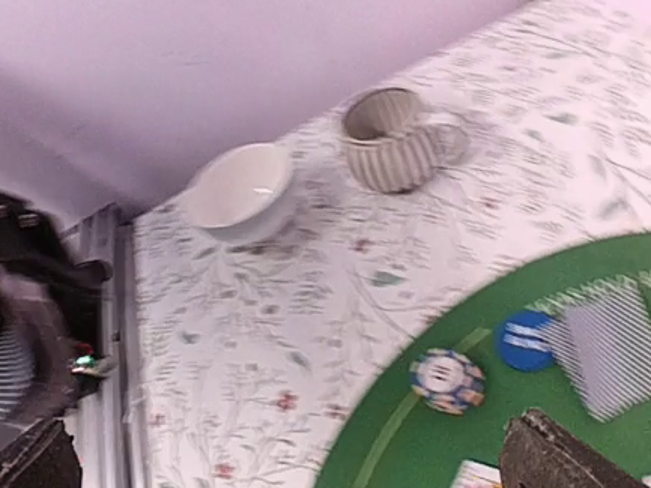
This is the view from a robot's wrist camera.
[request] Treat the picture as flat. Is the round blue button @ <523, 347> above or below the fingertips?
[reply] above
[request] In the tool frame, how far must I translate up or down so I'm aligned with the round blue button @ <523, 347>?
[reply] down 6.2 inches
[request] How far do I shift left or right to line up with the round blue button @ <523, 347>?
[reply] right 6.8 inches
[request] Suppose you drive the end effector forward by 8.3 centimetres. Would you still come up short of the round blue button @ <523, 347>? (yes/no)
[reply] yes
